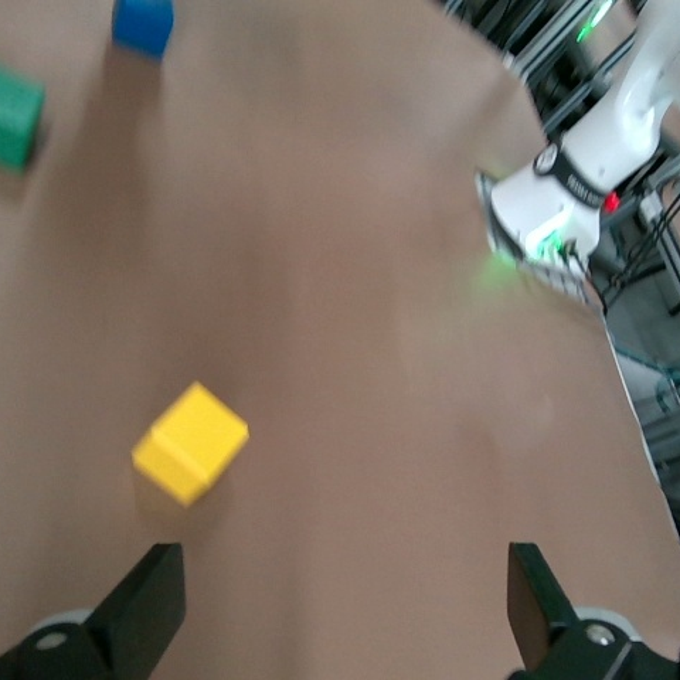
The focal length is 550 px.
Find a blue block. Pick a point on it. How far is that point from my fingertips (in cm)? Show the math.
Where the fingertips would meet: pixel (348, 553), depth ≈ 16.4 cm
Blue block: pixel (143, 21), depth ≈ 55.5 cm
Forward = object depth - fingertip depth = 55.5 - 16.4 = 39.1 cm
Right of the fingertips ≈ -23.3 cm
Down from the fingertips ≈ -39.3 cm
Total distance = √(forward² + right² + down²) = √(39.1² + (-23.3)² + (-39.3)²) = 60.1 cm
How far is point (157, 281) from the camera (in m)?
0.455
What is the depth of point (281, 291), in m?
0.532
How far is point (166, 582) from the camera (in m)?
0.138
